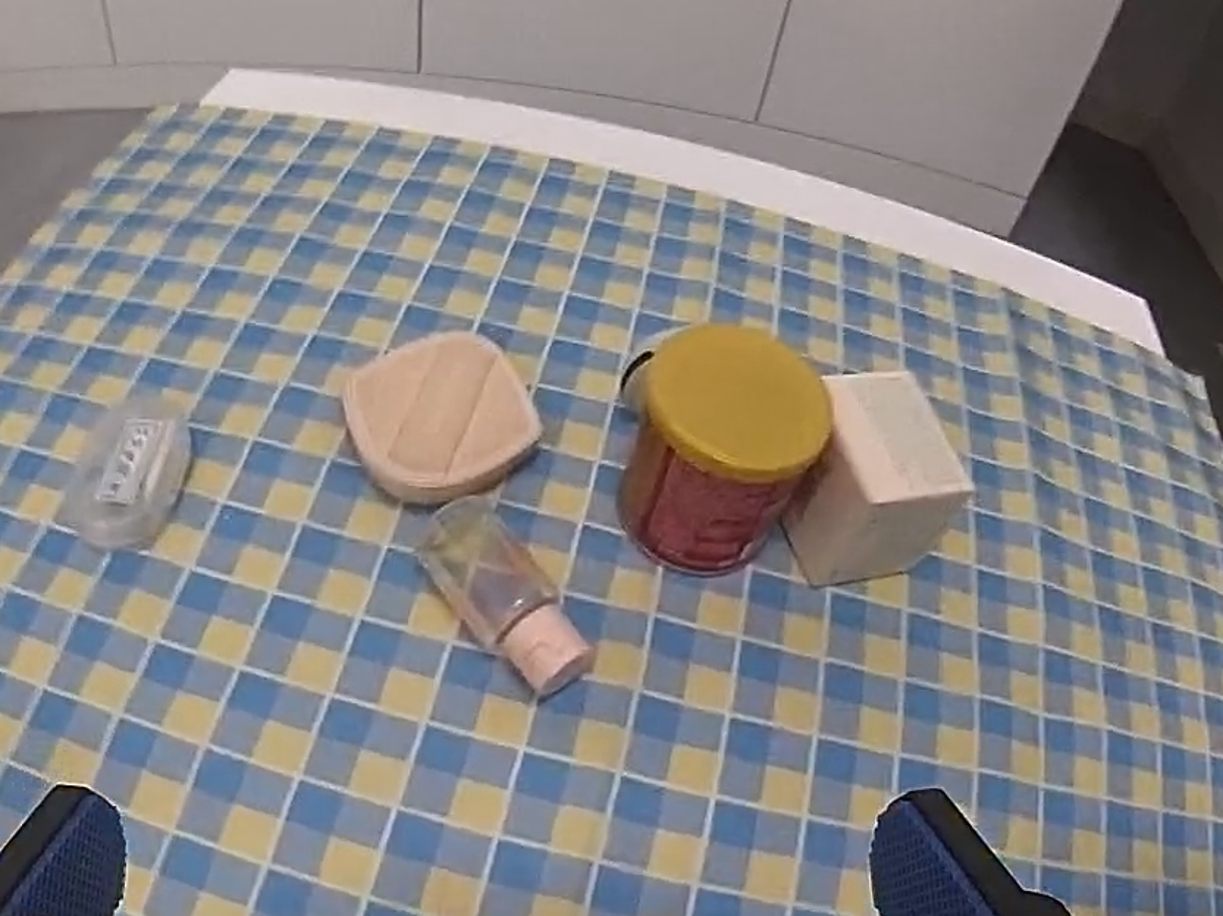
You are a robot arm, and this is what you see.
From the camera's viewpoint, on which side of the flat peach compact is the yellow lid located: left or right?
right
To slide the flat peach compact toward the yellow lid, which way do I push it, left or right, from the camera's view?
right
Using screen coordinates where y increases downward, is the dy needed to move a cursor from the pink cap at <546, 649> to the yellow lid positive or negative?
negative
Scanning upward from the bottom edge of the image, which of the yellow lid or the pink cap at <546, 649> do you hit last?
the yellow lid
